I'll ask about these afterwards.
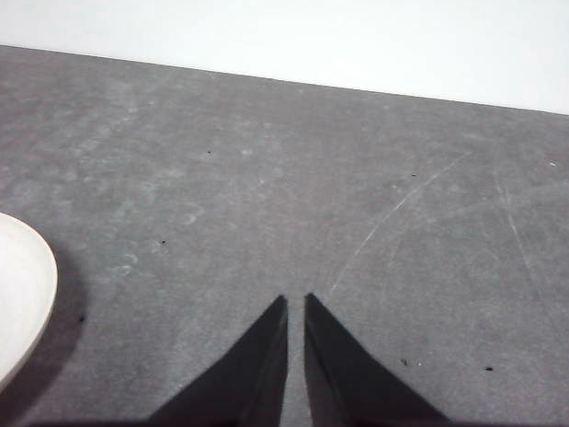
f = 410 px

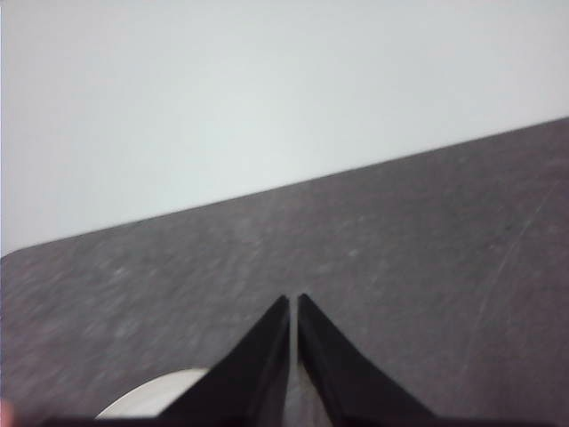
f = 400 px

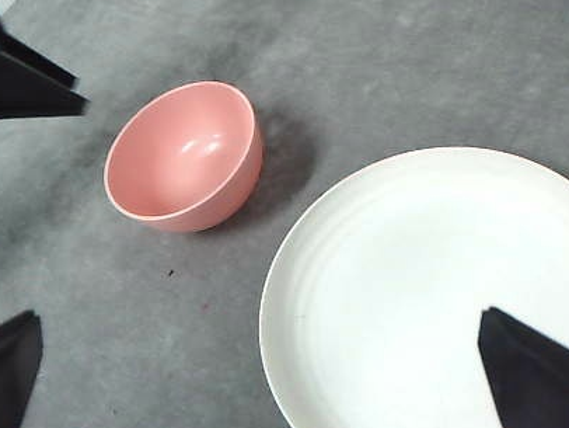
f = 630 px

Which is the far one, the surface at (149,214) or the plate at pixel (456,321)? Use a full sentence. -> In terms of distance to the camera, between the surface at (149,214) and the plate at pixel (456,321) the larger belongs to the surface at (149,214).
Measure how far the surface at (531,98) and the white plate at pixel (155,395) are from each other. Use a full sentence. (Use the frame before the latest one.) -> A straight line from the surface at (531,98) to the white plate at pixel (155,395) would be 0.698 m long.
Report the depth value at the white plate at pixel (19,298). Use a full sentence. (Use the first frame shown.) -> From the lens, the white plate at pixel (19,298) is about 0.253 m away.
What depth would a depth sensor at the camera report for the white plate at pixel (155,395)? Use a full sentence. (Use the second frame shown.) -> From the lens, the white plate at pixel (155,395) is about 0.399 m away.
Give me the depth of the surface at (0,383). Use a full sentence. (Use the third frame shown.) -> Looking through the camera, the surface at (0,383) is about 0.106 m away.
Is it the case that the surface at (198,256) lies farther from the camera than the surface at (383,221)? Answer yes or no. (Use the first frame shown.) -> No
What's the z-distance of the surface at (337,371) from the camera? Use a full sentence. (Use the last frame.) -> The surface at (337,371) has a depth from the camera of 0.368 m.
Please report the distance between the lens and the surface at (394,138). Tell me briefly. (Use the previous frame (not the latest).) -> The depth of the surface at (394,138) is 0.721 m.
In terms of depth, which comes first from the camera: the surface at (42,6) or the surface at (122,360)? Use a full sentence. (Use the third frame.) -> When the surface at (42,6) and the surface at (122,360) are compared by distance to the camera, the closer is the surface at (122,360).
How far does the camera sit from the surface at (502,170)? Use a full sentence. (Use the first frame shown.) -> Along the camera's viewing axis, the surface at (502,170) is 0.491 m out.
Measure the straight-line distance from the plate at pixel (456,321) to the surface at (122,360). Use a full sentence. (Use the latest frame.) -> The distance of the plate at pixel (456,321) from the surface at (122,360) is about 0.222 m.
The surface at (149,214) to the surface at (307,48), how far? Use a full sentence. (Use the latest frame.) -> Measured in 3D, the distance from the surface at (149,214) to the surface at (307,48) is 0.198 m.
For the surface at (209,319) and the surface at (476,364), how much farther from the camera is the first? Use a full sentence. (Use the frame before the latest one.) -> The depth of the surface at (209,319) exceeds that of the surface at (476,364) by 0.166 m.
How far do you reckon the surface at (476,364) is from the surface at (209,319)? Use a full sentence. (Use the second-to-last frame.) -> The straight-line distance between the surface at (476,364) and the surface at (209,319) is 0.307 m.
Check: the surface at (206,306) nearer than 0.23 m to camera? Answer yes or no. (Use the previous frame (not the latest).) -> No
